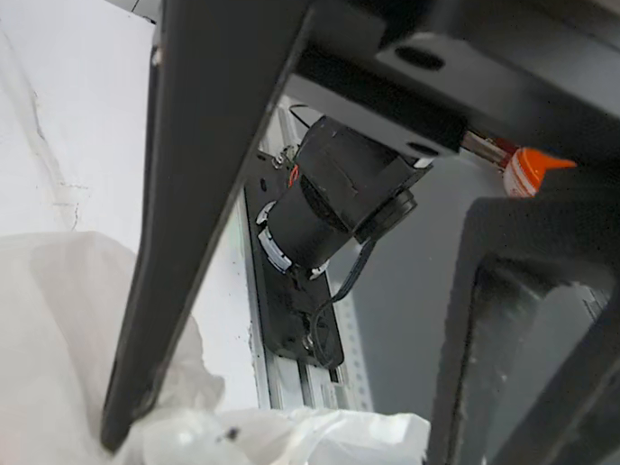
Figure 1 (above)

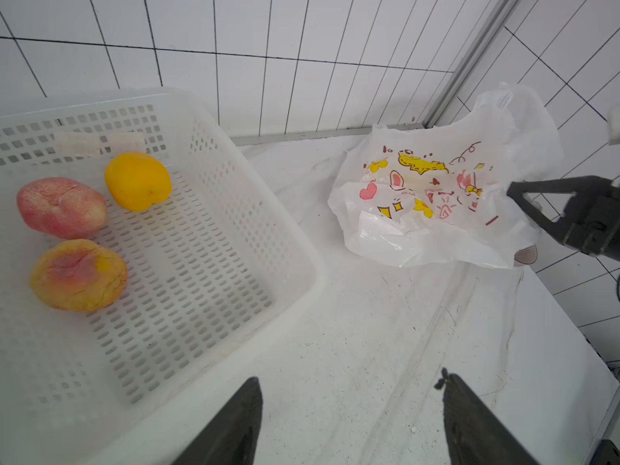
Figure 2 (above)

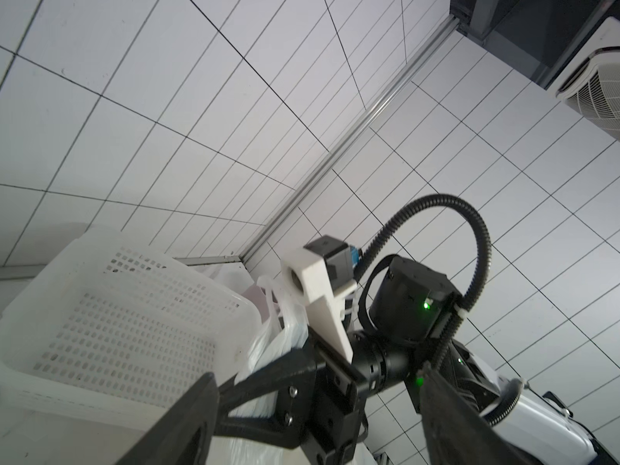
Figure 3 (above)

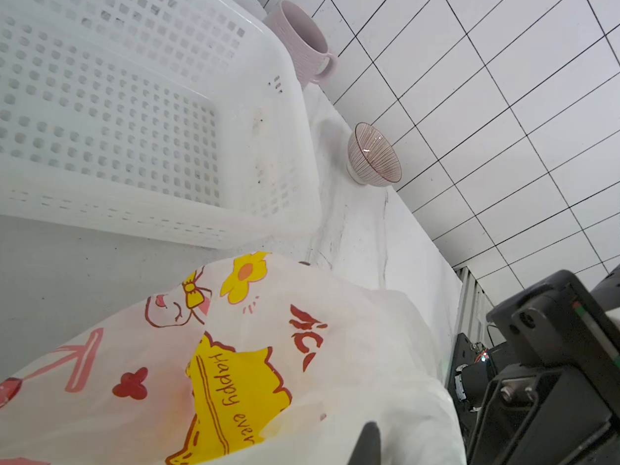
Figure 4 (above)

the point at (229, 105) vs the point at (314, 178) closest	The point at (314, 178)
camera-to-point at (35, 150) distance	12.3 inches
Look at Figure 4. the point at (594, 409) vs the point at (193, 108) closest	The point at (594, 409)
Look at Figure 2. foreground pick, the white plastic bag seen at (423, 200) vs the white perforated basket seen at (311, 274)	The white perforated basket
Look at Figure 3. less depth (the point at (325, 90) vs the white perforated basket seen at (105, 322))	The white perforated basket seen at (105, 322)
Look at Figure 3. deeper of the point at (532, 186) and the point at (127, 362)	The point at (532, 186)
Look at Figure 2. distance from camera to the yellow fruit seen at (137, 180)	14.3 inches
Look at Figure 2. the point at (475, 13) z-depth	21.4 inches
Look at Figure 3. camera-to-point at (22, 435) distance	11.5 inches
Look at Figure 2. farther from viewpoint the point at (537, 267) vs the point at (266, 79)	The point at (537, 267)
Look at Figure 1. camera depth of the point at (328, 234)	19.0 inches
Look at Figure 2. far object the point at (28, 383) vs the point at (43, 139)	The point at (43, 139)
